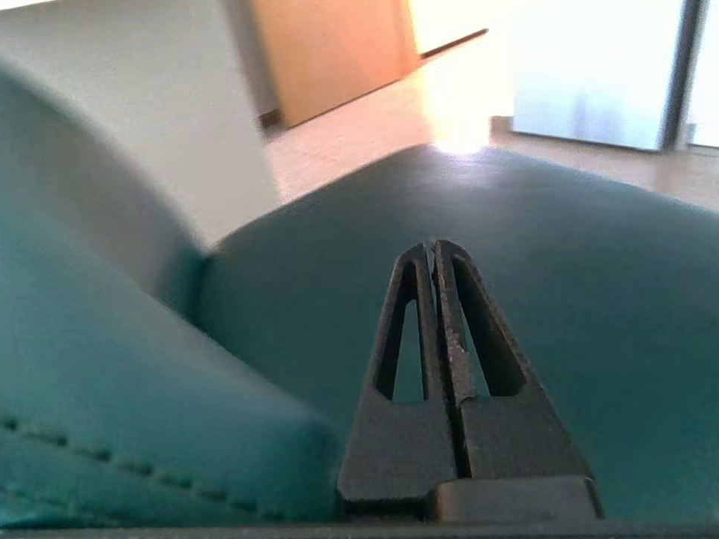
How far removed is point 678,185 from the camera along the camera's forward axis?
1.443m

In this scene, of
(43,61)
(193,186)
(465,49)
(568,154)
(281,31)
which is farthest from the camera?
(465,49)

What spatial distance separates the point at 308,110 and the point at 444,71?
93.2 centimetres

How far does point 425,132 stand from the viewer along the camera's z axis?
7.234ft

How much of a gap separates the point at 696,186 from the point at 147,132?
1.578 m

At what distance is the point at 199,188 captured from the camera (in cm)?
130.3

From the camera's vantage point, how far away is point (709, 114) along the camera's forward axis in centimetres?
154.1

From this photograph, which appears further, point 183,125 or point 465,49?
point 465,49

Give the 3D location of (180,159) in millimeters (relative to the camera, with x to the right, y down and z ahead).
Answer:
(-446, -277, 1247)

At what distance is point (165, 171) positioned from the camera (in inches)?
48.52

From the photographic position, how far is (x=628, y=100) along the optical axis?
165.3 centimetres

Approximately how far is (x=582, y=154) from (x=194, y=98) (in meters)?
1.349

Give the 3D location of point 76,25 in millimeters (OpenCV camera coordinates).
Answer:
(-572, -495, 1015)

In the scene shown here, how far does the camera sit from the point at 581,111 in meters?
1.812

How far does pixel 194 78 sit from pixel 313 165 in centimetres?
96.1

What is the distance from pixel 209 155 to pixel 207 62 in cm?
22.5

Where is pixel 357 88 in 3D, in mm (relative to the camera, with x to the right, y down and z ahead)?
(-2, -1063, 2830)

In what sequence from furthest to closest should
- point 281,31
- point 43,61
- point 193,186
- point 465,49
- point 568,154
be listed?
point 465,49 > point 281,31 > point 568,154 > point 193,186 > point 43,61

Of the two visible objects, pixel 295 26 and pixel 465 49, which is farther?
pixel 465 49

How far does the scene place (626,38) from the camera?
155.0cm

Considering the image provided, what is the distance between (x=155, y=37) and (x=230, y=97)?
21.3cm

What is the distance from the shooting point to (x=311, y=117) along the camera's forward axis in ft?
8.799

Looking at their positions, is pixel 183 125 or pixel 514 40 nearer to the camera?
pixel 183 125
